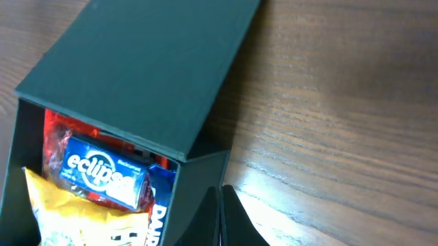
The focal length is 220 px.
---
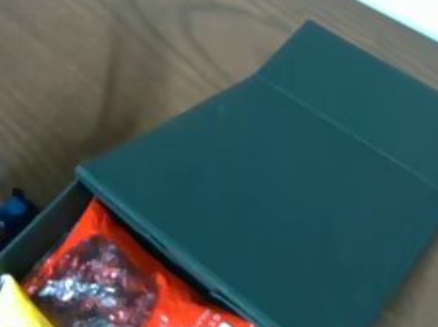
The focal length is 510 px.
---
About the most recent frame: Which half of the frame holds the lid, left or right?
Right.
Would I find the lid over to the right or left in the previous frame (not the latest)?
Left.
